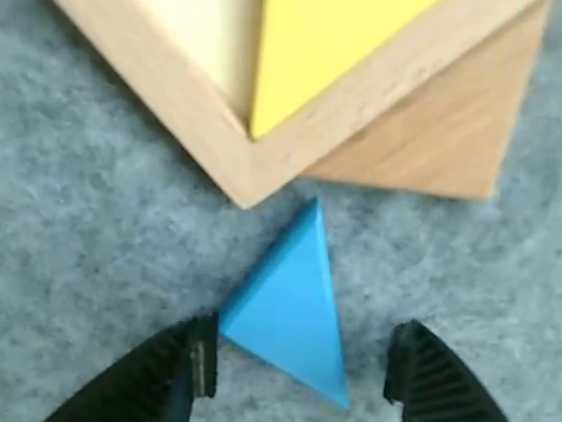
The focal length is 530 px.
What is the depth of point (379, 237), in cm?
10.8
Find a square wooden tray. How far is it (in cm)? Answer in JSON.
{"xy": [149, 60], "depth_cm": 8.6}
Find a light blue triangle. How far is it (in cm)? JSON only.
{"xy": [291, 303], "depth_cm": 10.4}
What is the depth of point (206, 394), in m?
0.109
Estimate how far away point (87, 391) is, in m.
0.093
